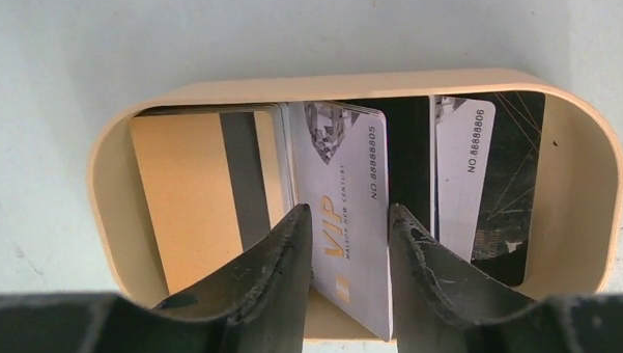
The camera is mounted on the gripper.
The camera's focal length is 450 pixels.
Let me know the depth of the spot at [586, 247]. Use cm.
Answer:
Its depth is about 15.7 cm.
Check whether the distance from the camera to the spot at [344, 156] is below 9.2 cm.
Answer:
no
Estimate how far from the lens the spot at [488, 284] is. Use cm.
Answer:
About 7.9 cm from the camera.
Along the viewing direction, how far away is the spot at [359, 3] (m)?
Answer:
Maybe 0.171 m.
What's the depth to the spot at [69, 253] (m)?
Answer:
0.244 m, roughly.
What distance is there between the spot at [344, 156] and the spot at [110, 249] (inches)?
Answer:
Just about 4.1 in.
